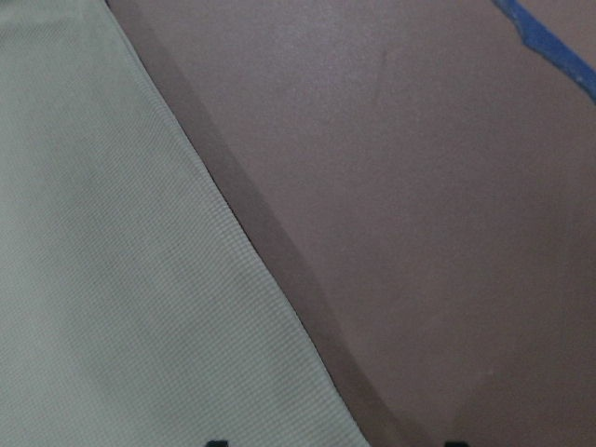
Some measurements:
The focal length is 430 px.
distance from camera to pixel (312,290)?
Along the camera's viewing axis, pixel (312,290) is 6.6 inches out.
What's the camera's distance to pixel (128,283)?
The image puts pixel (128,283) at a depth of 7.7 inches.
In terms of distance from the camera, does pixel (23,372) exceed pixel (215,424)?
Yes
What's the camera depth reading for pixel (253,295)?
In this image, the depth of pixel (253,295) is roughly 6.8 inches.
Estimate the distance from the camera to pixel (405,65).
The distance between the lens and pixel (405,65) is 6.7 inches.
